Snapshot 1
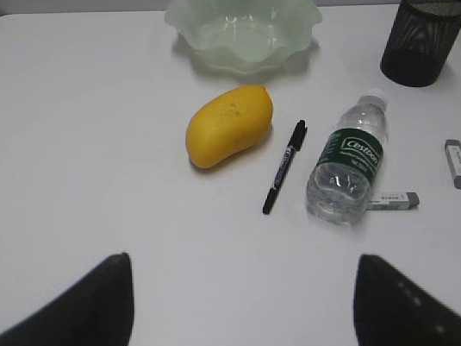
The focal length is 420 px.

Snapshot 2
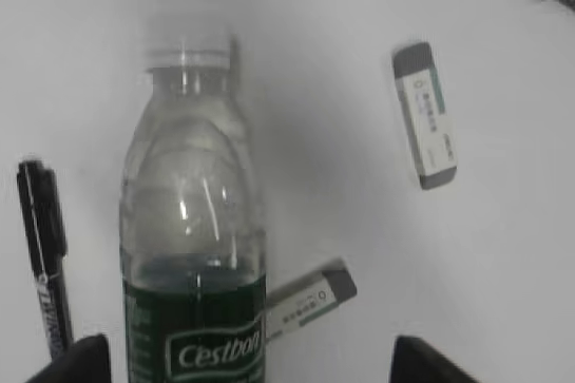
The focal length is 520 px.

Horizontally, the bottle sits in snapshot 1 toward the right.
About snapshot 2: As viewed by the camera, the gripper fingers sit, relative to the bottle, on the right.
